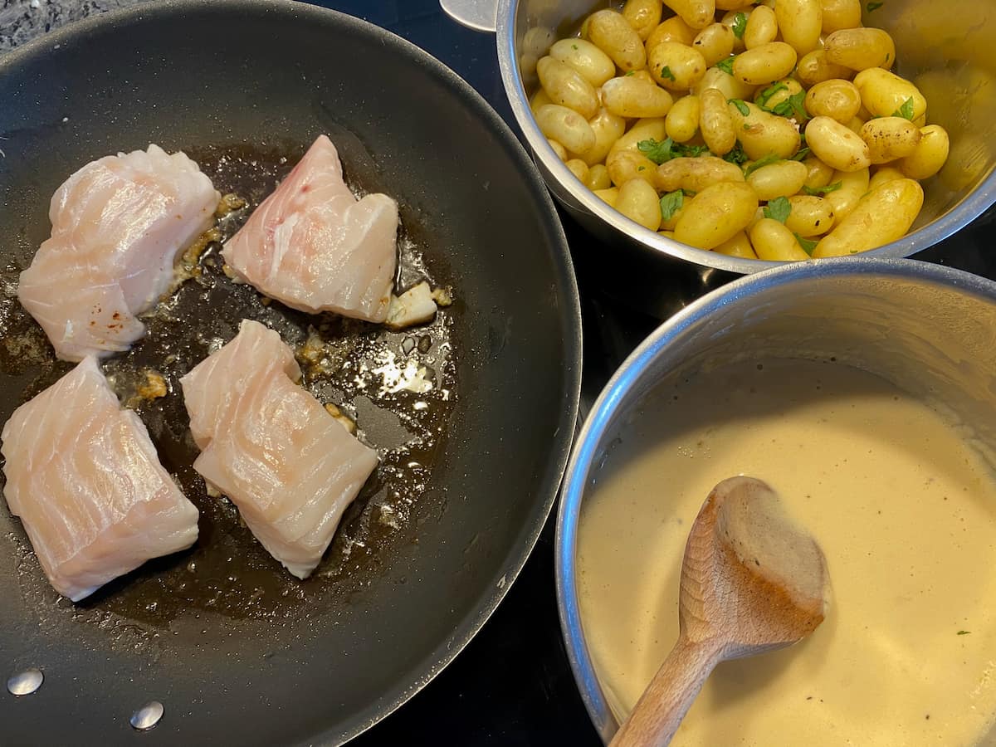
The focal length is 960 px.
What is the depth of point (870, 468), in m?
0.36
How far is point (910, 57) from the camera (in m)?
0.43
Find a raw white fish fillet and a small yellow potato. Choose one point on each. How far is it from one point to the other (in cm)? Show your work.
Raw white fish fillet: pixel (274, 447), depth ~ 40.6 cm
Small yellow potato: pixel (875, 219), depth ~ 37.2 cm
Difference across the image ~ 25.6 cm
Depth difference = 40.6 - 37.2 = 3.4 cm
Total distance = sqrt(difference across the image**2 + depth difference**2) = sqrt(25.6**2 + 3.4**2) = 25.8 cm
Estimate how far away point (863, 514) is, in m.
0.36
